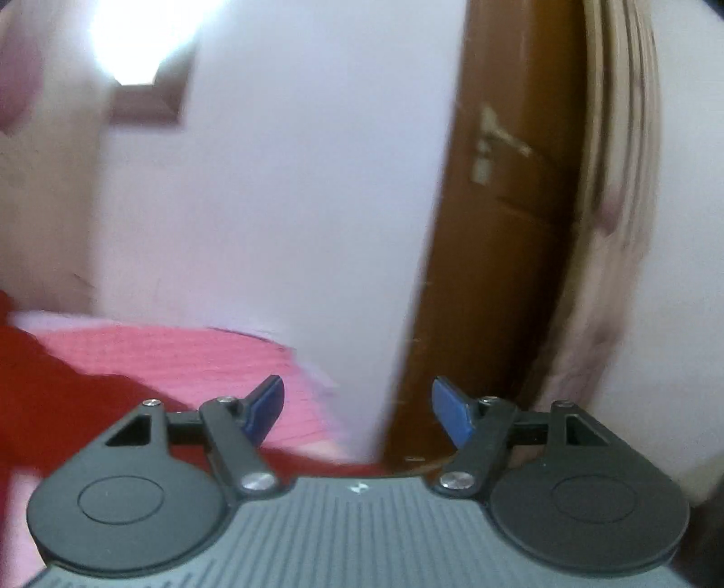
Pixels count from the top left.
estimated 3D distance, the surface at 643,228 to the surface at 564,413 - 113.5cm
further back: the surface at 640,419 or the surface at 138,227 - The surface at 640,419
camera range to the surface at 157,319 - 48.3cm
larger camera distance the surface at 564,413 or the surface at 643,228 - The surface at 643,228
